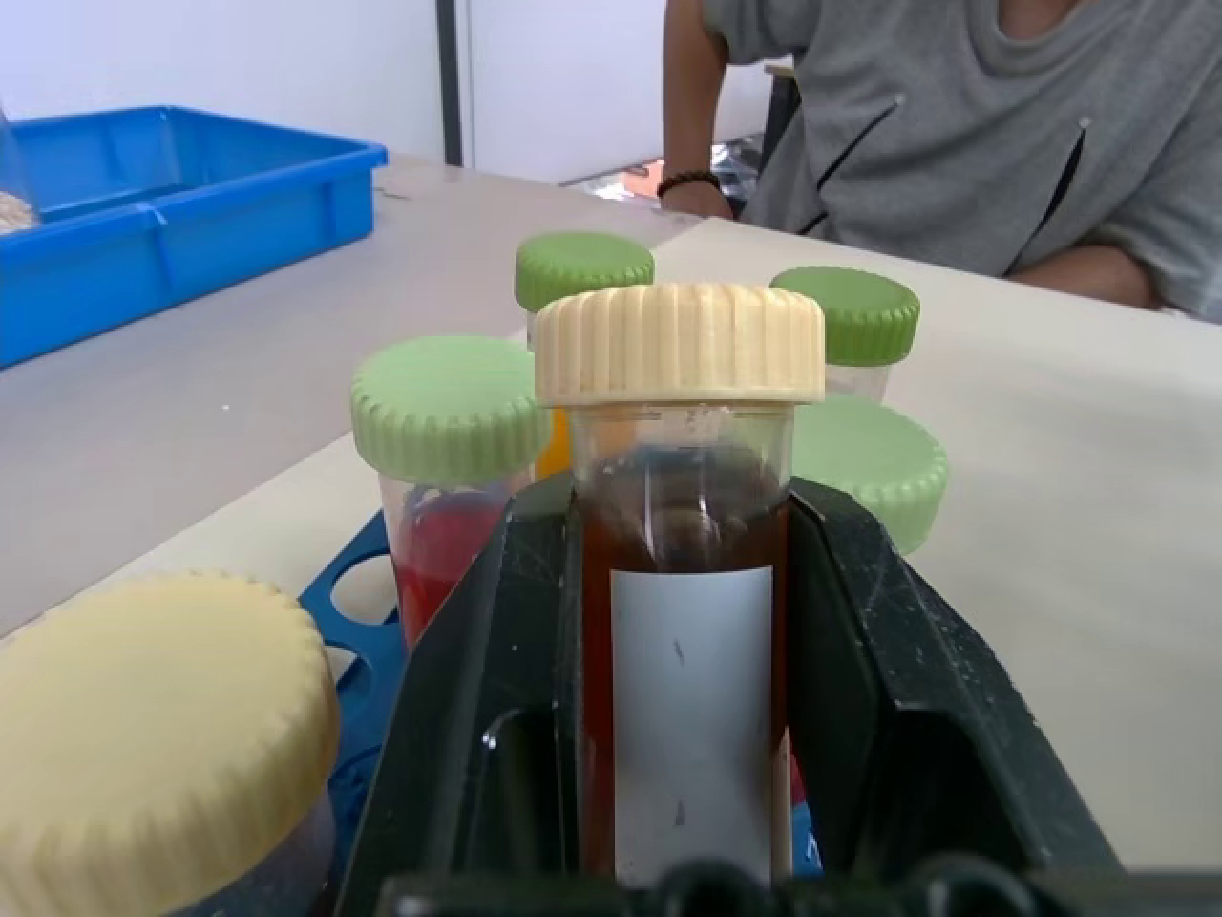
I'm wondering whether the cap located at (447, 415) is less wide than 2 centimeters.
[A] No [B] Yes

A

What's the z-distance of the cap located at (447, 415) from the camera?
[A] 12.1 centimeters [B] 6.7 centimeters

A

